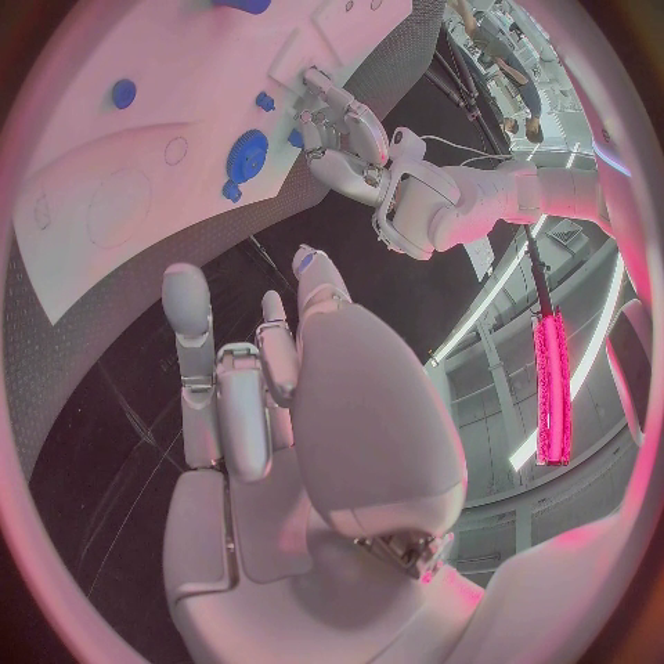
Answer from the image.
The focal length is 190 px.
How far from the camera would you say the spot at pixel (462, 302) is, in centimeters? 103.4 cm
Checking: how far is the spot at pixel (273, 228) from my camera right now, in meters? 0.935 m
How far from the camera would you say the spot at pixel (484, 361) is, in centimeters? 222.4 cm
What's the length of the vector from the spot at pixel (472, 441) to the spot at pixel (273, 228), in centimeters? 316.5 cm
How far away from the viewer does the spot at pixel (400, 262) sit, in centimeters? 99.4 cm
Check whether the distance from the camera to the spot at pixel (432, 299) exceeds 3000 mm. no
